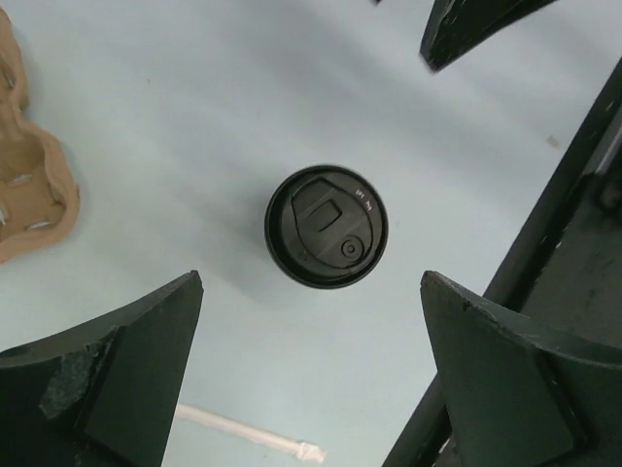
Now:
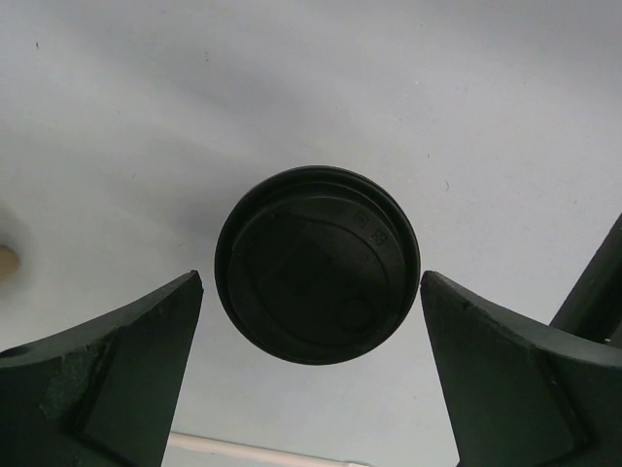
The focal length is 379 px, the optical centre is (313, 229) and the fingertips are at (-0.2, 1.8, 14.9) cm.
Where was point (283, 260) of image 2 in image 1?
[315, 207]
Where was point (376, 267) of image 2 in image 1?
[366, 223]
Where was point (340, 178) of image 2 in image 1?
[350, 174]
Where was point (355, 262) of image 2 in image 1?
[355, 217]
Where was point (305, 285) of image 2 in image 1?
[325, 225]
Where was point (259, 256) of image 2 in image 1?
[302, 202]
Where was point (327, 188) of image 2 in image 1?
[345, 172]
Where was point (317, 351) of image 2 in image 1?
[325, 272]
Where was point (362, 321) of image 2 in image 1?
[355, 254]
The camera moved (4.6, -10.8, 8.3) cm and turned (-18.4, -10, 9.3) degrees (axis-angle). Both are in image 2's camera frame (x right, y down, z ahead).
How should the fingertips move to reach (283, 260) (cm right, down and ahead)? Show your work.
Same point in image 1: (315, 207)
Lens distortion: small
Corrected for the turn = (315, 207) rotated by (18.4, 10, -9.3) degrees = (370, 71)
Parallax in y = 71 - 260 = -189 px
Pixels from centre = 71 - 229 = -158 px
Depth = (focal length * move down - pixels from centre * move ahead) / parallax = (379 * (-10.8) - (-158) * 8.3) / (-189) = (-4093.2 - (-1311.4)) / (-189) = -2781.8 / (-189) = 14.7 cm
Right of the camera = (x - centre x) * depth / focal length = (283 - 313) * 14.7 / 379 = -1.2 cm
Down from the camera = (y - centre y) * depth / focal length = (260 - 229) * 14.7 / 379 = 1.2 cm
Offset = (right, down, depth) - fingertips = (-1.2, 1.2, 14.7) - (-0.2, 1.8, 14.9) = (-1.0, -0.6, -0.2) cm
Would closing now pinch that exact spot? yes
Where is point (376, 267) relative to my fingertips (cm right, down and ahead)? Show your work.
Same point in image 1: (366, 223)
Lens distortion: small
Corrected for the turn = (366, 223) rotated by (18.4, 10, -9.3) degrees = (429, 78)
Parallax in y = 78 - 267 = -189 px
Pixels from centre = 78 - 229 = -151 px
Depth = (focal length * move down - pixels from centre * move ahead) / parallax = (379 * (-10.8) - (-151) * 8.3) / (-189) = (-4093.2 - (-1253.3)) / (-189) = -2839.9 / (-189) = 15.0 cm
Right of the camera = (x - centre x) * depth / focal length = (376 - 313) * 15.0 / 379 = 2.5 cm
Down from the camera = (y - centre y) * depth / focal length = (267 - 229) * 15.0 / 379 = 1.5 cm
Offset = (right, down, depth) - fingertips = (2.5, 1.5, 15.0) - (-0.2, 1.8, 14.9) = (2.7, -0.3, 0.1) cm
Would closing now pinch that exact spot? maybe
